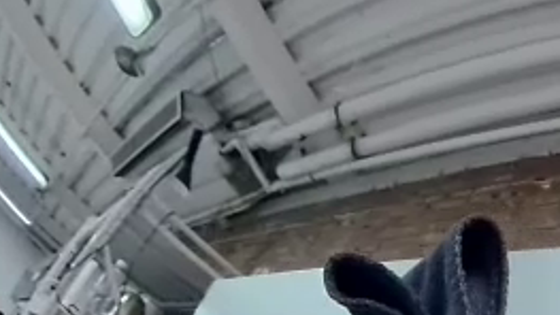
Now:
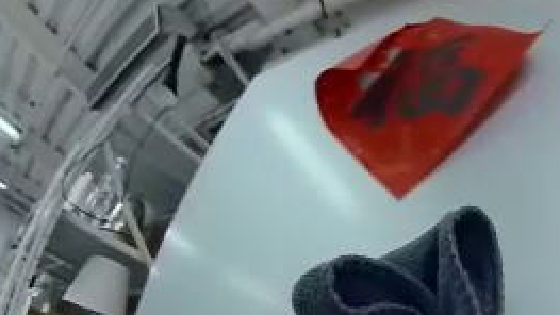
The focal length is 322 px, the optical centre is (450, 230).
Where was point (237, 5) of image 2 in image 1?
[259, 99]
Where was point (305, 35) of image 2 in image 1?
[322, 138]
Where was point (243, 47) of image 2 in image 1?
[260, 146]
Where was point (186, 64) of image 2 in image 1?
[203, 155]
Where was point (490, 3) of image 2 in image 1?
hidden
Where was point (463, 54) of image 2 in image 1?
out of view
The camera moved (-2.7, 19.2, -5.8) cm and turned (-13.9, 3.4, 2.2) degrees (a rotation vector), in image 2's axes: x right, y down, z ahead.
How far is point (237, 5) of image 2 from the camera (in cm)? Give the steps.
In image 1: (259, 99)
Lens distortion: too large to triangulate
Depth by eye ≈ 138.6 cm
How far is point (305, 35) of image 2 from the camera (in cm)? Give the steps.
In image 1: (322, 138)
Lens distortion: too large to triangulate
Depth by eye ≈ 129.1 cm
